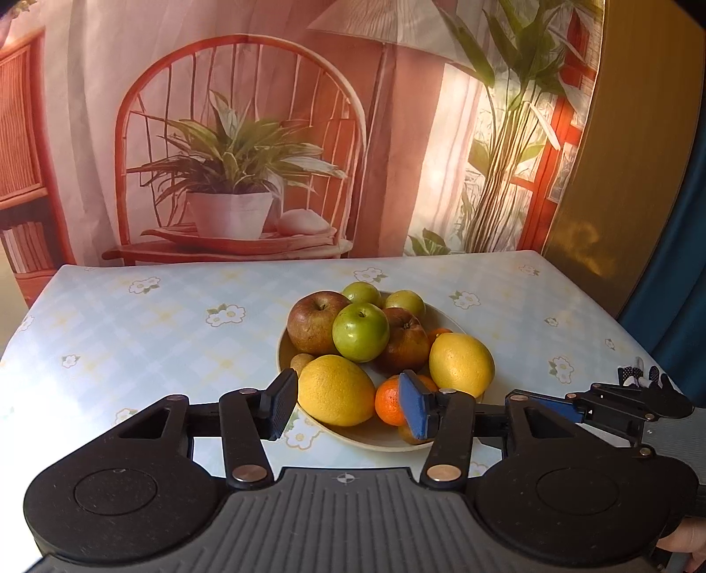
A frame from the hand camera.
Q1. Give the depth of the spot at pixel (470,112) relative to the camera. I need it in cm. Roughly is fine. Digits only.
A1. 48

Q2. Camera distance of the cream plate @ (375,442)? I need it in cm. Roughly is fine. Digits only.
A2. 24

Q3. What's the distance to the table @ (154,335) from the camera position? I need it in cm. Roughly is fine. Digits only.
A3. 31

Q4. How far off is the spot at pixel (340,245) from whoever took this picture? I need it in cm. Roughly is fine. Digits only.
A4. 59

